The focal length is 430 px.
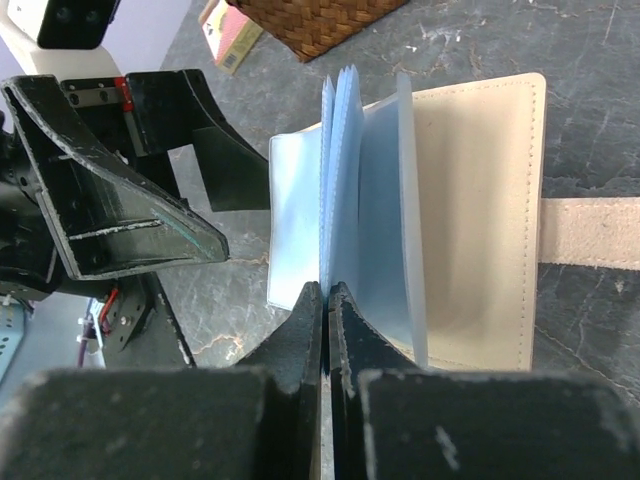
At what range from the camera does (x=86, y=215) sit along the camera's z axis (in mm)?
222

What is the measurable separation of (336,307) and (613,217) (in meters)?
0.087

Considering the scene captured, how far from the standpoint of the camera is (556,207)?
0.448ft

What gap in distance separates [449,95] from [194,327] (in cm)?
29.3

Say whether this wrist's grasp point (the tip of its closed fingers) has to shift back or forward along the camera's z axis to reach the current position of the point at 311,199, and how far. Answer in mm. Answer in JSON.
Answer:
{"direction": "forward", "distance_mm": 63}

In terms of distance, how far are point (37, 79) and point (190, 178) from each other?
254mm

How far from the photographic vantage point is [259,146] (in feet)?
1.229

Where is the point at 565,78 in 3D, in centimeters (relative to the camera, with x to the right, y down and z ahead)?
(11.6, -7.6, 19.9)

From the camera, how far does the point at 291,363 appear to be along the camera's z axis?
0.263 feet

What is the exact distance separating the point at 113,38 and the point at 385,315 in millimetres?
675

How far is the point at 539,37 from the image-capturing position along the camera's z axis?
214 millimetres

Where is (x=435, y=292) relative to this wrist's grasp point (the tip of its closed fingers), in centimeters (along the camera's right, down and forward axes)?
(4.1, 0.3, 1.2)

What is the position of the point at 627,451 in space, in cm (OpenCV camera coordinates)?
(2.2, 1.5, 3.0)

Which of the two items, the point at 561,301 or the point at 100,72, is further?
the point at 100,72

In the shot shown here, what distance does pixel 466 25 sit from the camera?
249mm

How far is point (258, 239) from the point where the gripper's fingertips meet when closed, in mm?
196

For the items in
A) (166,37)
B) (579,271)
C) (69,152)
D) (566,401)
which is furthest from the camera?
(166,37)

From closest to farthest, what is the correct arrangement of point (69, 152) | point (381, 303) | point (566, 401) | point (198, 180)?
point (566, 401), point (381, 303), point (69, 152), point (198, 180)

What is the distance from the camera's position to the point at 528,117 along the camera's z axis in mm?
137

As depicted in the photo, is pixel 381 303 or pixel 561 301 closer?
pixel 381 303

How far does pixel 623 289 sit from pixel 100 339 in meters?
0.516

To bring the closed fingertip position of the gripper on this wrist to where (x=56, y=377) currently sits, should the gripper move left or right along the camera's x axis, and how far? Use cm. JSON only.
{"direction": "left", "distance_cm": 2.3}

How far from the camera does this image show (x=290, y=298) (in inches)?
8.88

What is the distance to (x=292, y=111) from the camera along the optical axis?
352mm

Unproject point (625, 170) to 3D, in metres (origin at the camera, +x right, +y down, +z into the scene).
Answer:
(0.125, -0.028, 0.171)

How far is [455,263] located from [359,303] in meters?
0.038

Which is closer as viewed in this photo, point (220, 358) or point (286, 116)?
point (220, 358)
